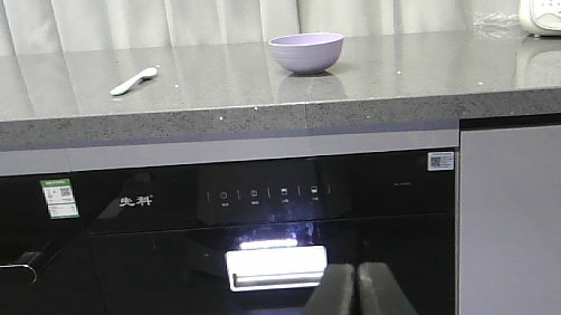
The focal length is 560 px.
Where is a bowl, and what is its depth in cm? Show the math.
Pixel: (302, 53)
Edge pixels: (273, 55), (339, 51)
Apparent size = √((339 - 273)² + (55 - 51)²) = 66 px
Real size ≈ 11.2 cm
Depth = focal length × real size / apparent size = 560 × 11.2 / 66 = 95.0 cm
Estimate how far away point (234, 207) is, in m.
0.882
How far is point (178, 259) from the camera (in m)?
0.915
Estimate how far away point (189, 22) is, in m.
1.394
